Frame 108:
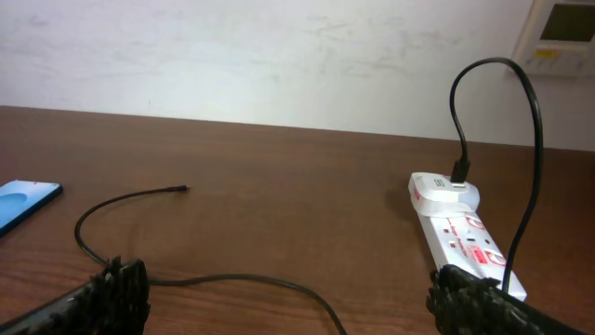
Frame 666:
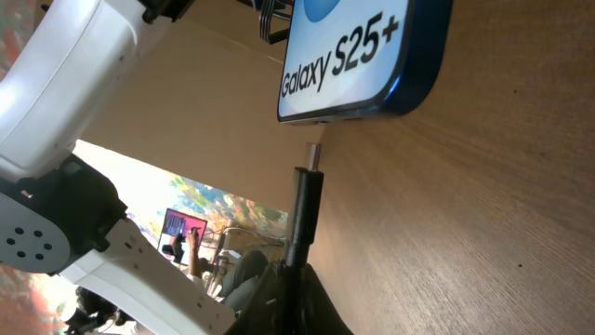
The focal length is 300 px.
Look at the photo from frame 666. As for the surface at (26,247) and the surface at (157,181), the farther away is the surface at (157,181).
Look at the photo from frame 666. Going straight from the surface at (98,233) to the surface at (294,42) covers 271 millimeters.
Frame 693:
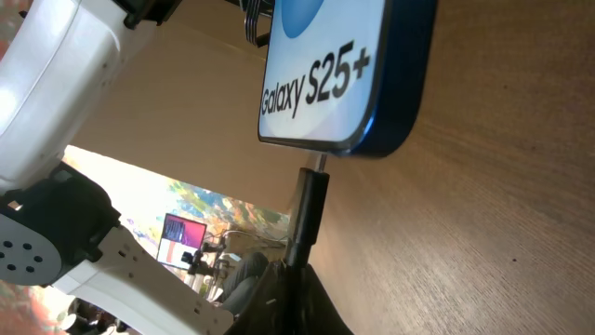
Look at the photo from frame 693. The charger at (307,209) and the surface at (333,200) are 511 millimeters apart.
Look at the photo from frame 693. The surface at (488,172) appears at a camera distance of 271 millimeters.
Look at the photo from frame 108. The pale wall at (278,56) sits 559 millimeters from the camera.
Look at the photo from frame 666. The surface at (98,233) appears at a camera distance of 278 millimeters.
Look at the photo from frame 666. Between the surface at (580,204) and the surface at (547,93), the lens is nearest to the surface at (580,204).
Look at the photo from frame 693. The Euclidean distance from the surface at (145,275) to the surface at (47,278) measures 79 millimeters.
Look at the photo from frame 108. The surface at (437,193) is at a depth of 343 millimeters.
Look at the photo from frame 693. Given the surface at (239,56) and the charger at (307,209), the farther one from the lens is the surface at (239,56).
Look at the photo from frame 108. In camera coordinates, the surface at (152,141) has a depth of 540 millimeters.
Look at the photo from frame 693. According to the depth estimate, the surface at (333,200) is 595 millimeters from the camera.
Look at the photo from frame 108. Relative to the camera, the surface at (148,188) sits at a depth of 418 millimeters.
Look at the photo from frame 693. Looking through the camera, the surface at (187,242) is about 2102 millimeters away.
